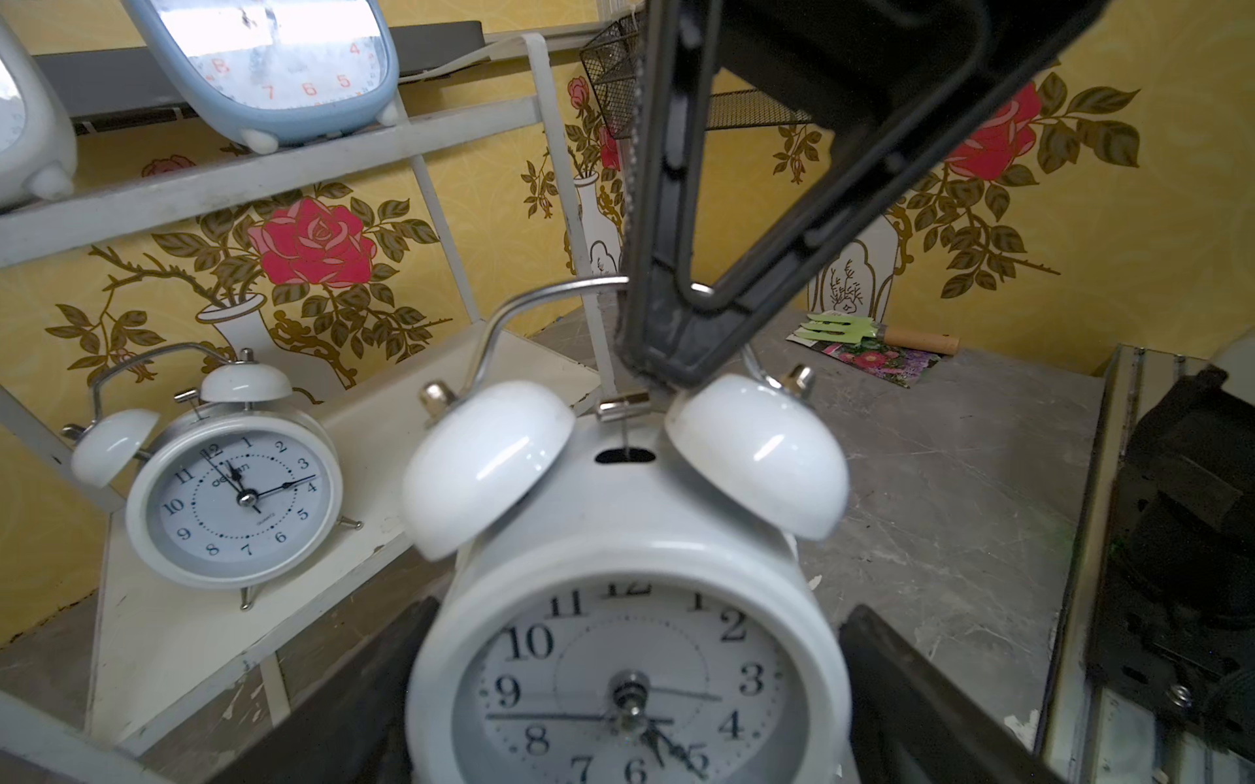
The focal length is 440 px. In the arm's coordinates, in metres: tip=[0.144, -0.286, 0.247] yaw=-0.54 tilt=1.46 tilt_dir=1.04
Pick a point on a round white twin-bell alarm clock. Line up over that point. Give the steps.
Round white twin-bell alarm clock: at (629, 651)
Where the gripper would land: (631, 627)
Offset right in the image ≈ 0.003 m
Offset up in the image ≈ -0.016 m
Image right, in the arm's axes = (cos(yaw), sin(yaw)) = (cos(-0.54), sin(-0.54)) = (0.858, -0.514)
Image up, in the arm's axes = (-sin(yaw), cos(yaw)) = (0.514, 0.858)
Move = offset right * image right + offset up * image up = 0.003 * (0.858, -0.514) + (-0.016) * (0.514, 0.858) = (-0.006, -0.015) m
Target = tip + move = (0.144, -0.286) + (-0.006, -0.015) = (0.138, -0.301) m
Length of the move = sqrt((-0.006)^2 + (-0.015)^2) = 0.016 m
Lined up to begin with (within 0.02 m)? 0.016 < 0.02, so yes
